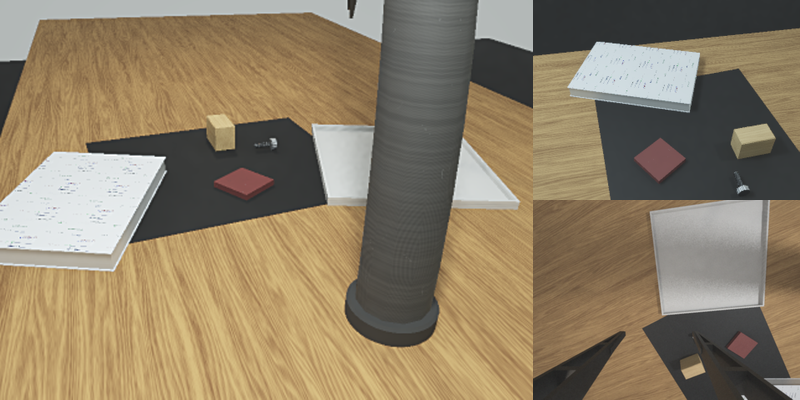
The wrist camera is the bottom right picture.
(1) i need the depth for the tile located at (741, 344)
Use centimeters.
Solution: 32.8
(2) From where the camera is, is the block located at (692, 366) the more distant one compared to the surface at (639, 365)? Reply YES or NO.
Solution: NO
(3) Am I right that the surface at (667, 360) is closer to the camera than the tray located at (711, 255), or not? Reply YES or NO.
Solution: NO
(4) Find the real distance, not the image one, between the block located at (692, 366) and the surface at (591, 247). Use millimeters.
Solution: 425
